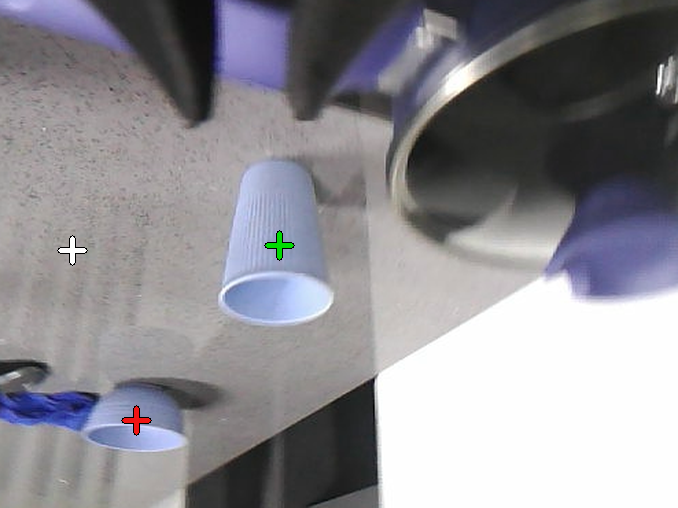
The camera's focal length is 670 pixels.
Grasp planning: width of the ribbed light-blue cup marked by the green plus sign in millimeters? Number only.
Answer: 69
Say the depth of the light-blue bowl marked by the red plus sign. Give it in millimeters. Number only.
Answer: 933
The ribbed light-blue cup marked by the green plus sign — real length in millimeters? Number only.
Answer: 127
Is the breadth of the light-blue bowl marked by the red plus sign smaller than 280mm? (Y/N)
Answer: Y
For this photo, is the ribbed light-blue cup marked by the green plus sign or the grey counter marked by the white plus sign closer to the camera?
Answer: ribbed light-blue cup
